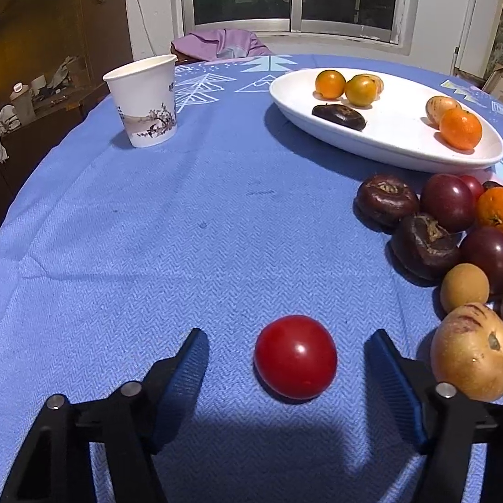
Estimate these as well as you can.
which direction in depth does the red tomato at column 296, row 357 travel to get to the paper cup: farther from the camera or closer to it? farther
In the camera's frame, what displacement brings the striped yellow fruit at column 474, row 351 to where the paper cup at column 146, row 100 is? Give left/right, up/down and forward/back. left by 19.8 cm; up by 18.1 cm; forward by 11.0 cm
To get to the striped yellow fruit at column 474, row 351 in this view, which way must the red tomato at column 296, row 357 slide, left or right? right
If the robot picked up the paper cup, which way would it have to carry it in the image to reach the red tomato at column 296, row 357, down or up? down
